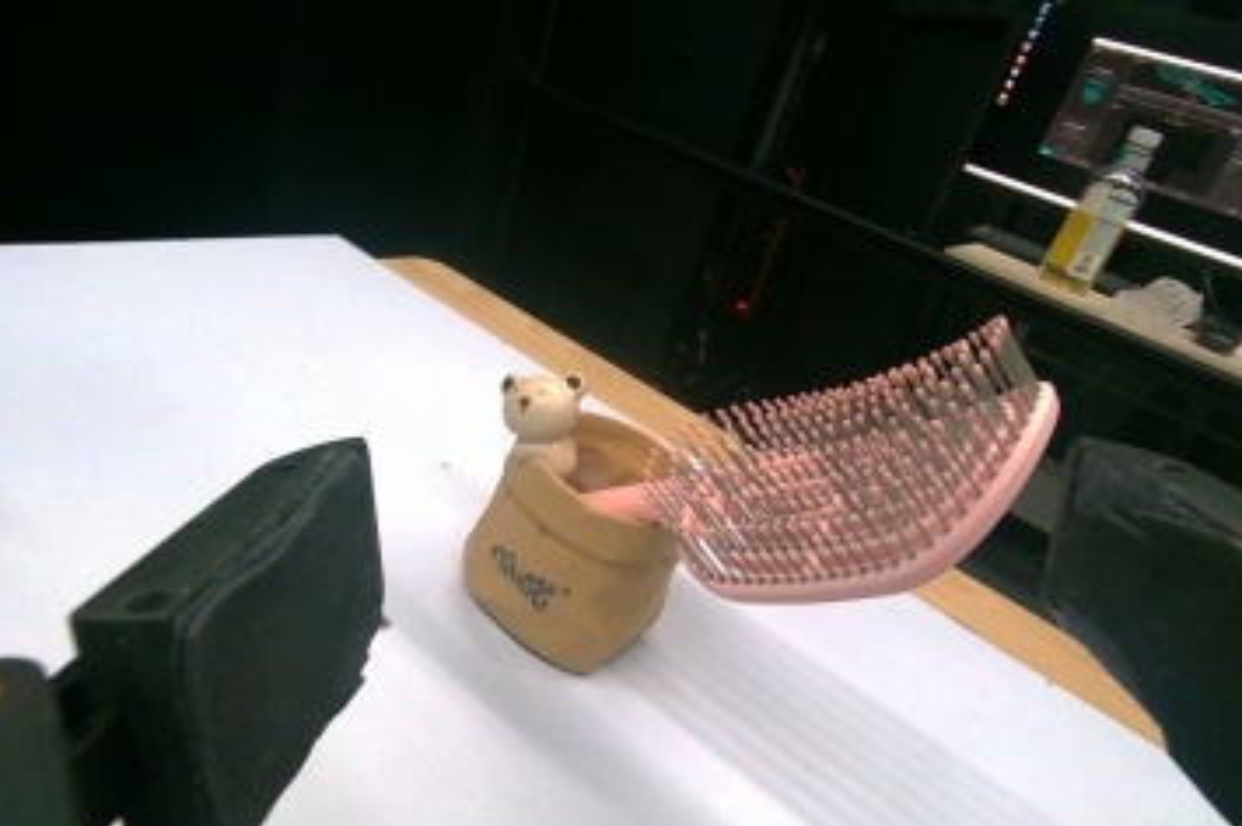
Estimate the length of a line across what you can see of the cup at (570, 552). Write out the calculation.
Actual size ~ 10.0 cm
Edges: (546, 660), (602, 418)
Size in the image = sqrt((602 - 546)**2 + (660 - 418)**2) = 248 px
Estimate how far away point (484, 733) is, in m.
0.261
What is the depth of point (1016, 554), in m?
1.972
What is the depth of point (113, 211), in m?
1.091
